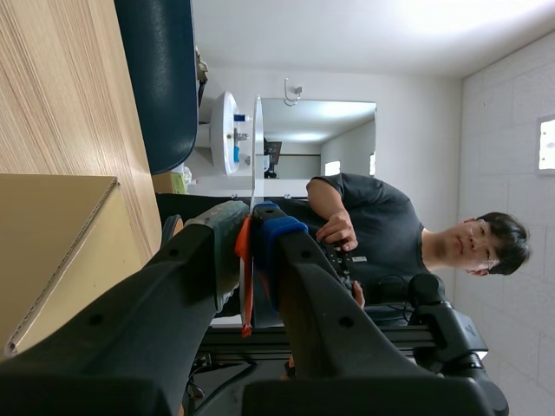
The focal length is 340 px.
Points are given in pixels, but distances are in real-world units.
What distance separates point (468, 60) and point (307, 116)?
1.19 meters

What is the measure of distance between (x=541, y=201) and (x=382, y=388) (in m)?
2.36

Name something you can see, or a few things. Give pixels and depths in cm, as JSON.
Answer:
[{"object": "cardboard box", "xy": [52, 235], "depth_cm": 14.0}, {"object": "person", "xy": [373, 235], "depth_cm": 106.5}]

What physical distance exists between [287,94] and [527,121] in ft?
5.11

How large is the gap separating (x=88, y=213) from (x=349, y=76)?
2646 millimetres

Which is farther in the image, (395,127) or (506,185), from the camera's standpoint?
(395,127)

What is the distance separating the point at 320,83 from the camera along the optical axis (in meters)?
2.54

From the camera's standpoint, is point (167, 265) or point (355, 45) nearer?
point (167, 265)

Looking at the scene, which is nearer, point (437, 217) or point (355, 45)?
point (355, 45)

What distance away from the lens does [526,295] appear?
200.4cm

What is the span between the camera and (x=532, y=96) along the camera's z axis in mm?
1949

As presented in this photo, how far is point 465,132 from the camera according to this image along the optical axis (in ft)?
8.39

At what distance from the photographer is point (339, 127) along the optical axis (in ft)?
9.59

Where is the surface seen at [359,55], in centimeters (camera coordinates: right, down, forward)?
(50.9, -100.3, 224.2)

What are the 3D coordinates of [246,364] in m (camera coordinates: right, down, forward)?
(-0.093, 0.408, 0.868)

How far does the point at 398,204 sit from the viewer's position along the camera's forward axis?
1098mm

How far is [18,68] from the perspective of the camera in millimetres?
244

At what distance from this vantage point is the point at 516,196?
207.8 centimetres
